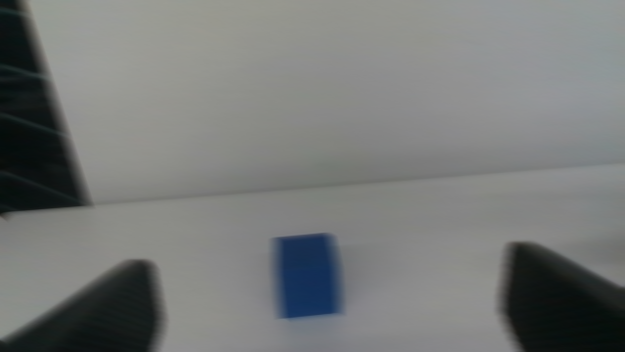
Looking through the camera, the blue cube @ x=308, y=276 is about three hundred fifty-four millimetres away.
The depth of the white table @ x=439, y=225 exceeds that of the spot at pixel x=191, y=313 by one hundred five millimetres.
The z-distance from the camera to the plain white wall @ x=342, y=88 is five hundred eighty-one millimetres.
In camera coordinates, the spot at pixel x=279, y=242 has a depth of three hundred eighty-six millimetres.
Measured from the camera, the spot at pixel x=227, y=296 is four hundred five millimetres away.
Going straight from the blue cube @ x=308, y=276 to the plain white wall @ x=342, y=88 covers three hundred two millimetres.
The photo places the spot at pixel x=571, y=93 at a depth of six hundred ten millimetres.
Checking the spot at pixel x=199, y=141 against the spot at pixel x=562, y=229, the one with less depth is the spot at pixel x=562, y=229.
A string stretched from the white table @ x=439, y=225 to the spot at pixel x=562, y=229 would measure one hundred twenty-seven millimetres.
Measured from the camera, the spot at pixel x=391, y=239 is four hundred seventy-five millimetres away.
